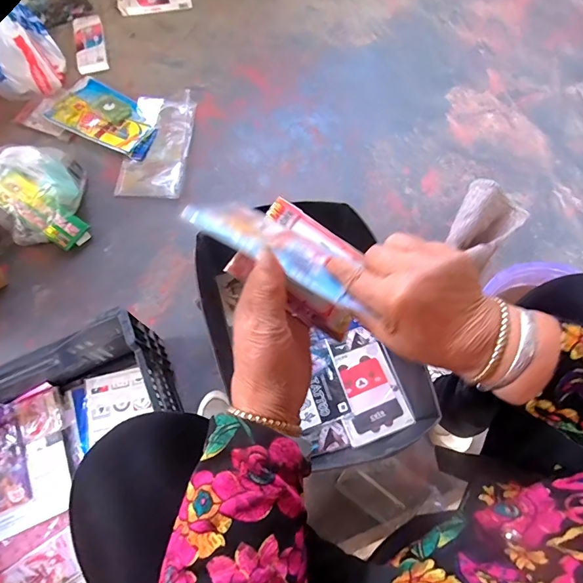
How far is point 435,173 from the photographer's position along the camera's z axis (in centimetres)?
98.7

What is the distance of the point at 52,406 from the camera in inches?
29.14

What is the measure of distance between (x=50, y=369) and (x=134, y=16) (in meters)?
1.110

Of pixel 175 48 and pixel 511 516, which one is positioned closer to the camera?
pixel 511 516

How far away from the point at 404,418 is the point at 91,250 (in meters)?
0.761

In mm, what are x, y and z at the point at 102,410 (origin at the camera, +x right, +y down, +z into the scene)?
(-339, 215, 744)

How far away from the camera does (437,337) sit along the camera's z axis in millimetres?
269

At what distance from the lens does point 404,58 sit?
1170 mm

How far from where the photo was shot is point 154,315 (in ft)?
2.778

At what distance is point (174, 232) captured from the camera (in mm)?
940

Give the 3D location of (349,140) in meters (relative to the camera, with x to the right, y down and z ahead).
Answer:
(0.153, -0.398, 1.047)

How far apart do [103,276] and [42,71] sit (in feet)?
1.988

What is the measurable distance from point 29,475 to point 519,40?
164.9 cm

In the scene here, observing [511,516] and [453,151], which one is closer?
[511,516]

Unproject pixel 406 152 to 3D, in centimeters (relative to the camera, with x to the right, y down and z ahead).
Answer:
(29.9, -36.0, 102.6)

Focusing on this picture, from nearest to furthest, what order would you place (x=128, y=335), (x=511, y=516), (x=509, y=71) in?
(x=511, y=516)
(x=128, y=335)
(x=509, y=71)

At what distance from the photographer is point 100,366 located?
78.0 cm

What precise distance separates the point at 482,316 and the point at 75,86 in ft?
4.047

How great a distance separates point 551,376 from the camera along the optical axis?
0.263 meters

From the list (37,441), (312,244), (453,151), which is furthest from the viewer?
(453,151)

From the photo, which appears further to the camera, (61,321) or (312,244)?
(61,321)

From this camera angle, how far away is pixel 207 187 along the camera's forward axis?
0.962 meters

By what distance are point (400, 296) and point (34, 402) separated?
0.741 m
